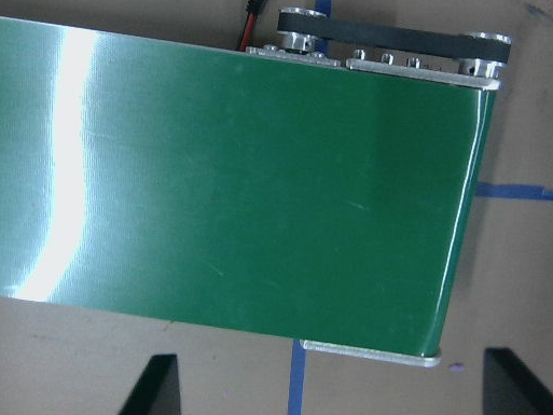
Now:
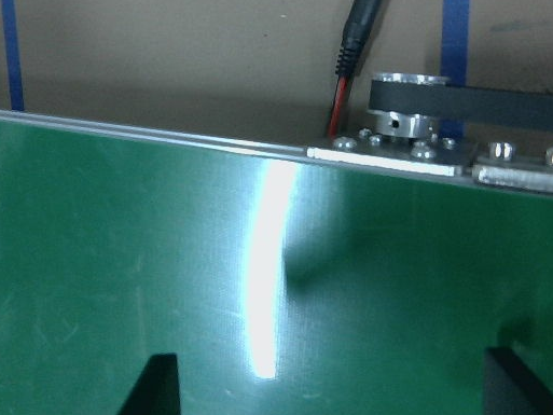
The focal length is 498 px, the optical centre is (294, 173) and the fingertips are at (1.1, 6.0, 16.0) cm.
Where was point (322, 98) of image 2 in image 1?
[234, 27]
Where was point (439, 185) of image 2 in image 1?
[328, 70]
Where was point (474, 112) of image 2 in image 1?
[343, 34]
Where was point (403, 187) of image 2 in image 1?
[309, 71]
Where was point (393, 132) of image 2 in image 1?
[293, 45]
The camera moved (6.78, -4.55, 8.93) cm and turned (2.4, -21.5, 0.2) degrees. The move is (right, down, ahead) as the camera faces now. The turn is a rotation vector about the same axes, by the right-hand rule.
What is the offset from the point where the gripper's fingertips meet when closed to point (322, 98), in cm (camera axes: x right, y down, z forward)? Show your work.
Match in image 1: (234, 27)
Lens distortion: small
With the camera's turn undone = (234, 27) rotated by (-2.4, 21.5, -0.2) degrees = (423, 46)
Parallax in x = 423 - 322 = 101 px
Pixels from centre = 423 - 294 = 129 px
Depth = (focal length * move right - pixels from centre * move ahead) / parallax = (498 * 6.78 - 129 * 8.93) / 101 = (3376.44 - 1151.97) / 101 = 2224.47 / 101 = 22.0 cm
Right of the camera = (x - centre x) * depth / focal length = (322 - 294) * 22.0 / 498 = 1.2 cm
Down from the camera = (y - centre y) * depth / focal length = (98 - 173) * 22.0 / 498 = -3.3 cm
Offset = (right, down, depth) - fingertips = (1.2, -3.3, 22.0) - (1.1, 6.0, 16.0) = (0.1, -9.3, 6.0) cm
Between the fingers? no
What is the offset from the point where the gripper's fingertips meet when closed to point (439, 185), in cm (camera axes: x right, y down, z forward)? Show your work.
Match in image 1: (328, 70)
Lens distortion: small
With the camera's turn undone = (328, 70) rotated by (-2.4, 21.5, -0.2) degrees = (529, 82)
Parallax in y = 82 - 185 = -103 px
Pixels from centre = 82 - 173 = -91 px
Depth = (focal length * move down - pixels from centre * move ahead) / parallax = (498 * (-4.55) - (-91) * 8.93) / (-103) = (-2265.9 - (-812.63)) / (-103) = -1453.27 / (-103) = 14.1 cm
Right of the camera = (x - centre x) * depth / focal length = (439 - 294) * 14.1 / 498 = 4.1 cm
Down from the camera = (y - centre y) * depth / focal length = (185 - 173) * 14.1 / 498 = 0.3 cm
Offset = (right, down, depth) - fingertips = (4.1, 0.3, 14.1) - (1.1, 6.0, 16.0) = (3.0, -5.7, -1.9) cm
Between the fingers? no
